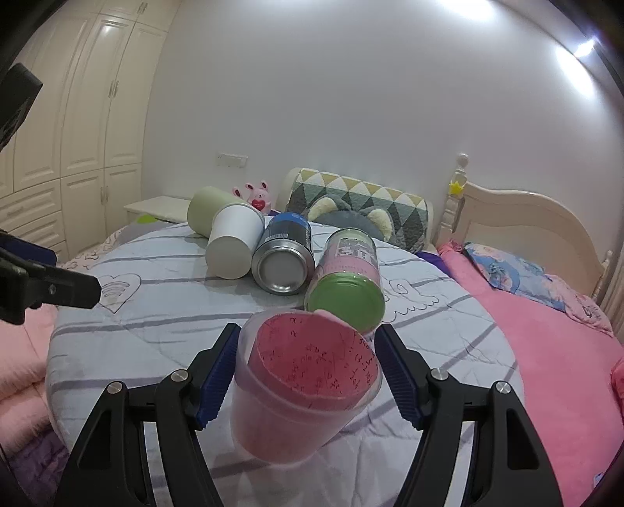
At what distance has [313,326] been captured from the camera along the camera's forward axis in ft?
0.39

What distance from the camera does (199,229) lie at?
0.33 m

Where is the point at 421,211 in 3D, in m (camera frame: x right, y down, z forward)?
(0.527, -0.260, 1.015)

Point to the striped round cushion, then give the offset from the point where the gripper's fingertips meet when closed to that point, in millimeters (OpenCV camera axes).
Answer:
(164, 324), offset (-118, 10, 39)

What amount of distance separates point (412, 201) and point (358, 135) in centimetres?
43.4

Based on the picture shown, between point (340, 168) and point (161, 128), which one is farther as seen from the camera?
point (161, 128)

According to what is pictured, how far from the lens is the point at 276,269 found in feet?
0.77

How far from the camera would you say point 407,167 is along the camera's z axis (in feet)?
3.55

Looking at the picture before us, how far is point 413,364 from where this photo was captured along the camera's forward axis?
7.8 centimetres

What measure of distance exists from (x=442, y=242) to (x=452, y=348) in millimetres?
1099

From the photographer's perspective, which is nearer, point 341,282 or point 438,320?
point 341,282

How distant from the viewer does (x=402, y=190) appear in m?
1.14

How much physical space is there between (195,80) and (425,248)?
5.814 feet

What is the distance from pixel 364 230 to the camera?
3.066ft

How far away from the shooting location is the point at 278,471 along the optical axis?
0.09 meters

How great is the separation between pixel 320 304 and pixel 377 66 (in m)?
1.33

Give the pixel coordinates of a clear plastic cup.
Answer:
[308, 394]

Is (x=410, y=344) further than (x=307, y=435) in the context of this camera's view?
Yes

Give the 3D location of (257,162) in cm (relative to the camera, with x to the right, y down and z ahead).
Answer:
(-28.9, -60.7, 128.9)
